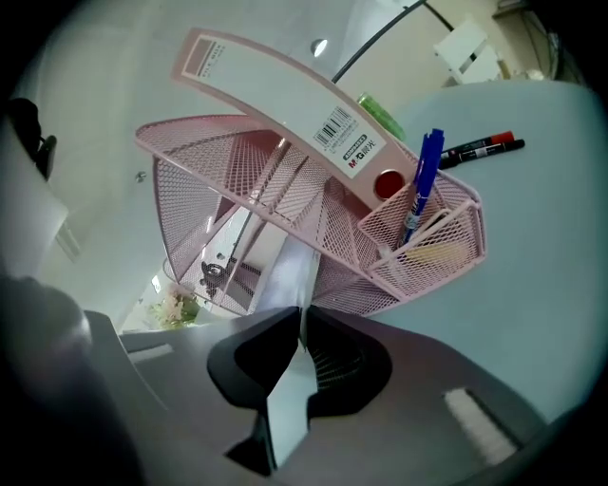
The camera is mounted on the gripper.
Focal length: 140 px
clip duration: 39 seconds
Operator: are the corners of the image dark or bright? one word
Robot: dark
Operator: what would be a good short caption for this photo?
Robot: gripper facing a pink mesh desk organizer
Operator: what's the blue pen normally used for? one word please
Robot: writing
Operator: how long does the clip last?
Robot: the clip lasts 39 seconds.
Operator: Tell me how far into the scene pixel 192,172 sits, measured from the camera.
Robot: From where the picture was taken, pixel 192,172 is about 62 millimetres away.
